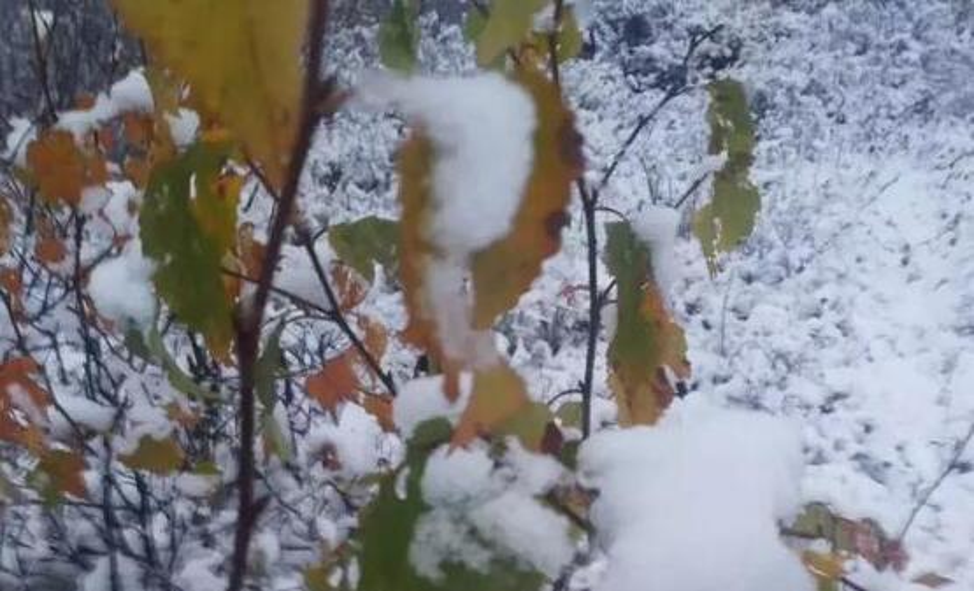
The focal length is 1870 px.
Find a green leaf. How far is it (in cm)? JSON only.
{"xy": [188, 242], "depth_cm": 46.2}
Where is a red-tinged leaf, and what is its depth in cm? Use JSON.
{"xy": [536, 207], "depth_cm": 36.7}
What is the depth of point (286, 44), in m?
0.365
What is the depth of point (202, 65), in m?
0.367
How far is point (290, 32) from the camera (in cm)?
36.4
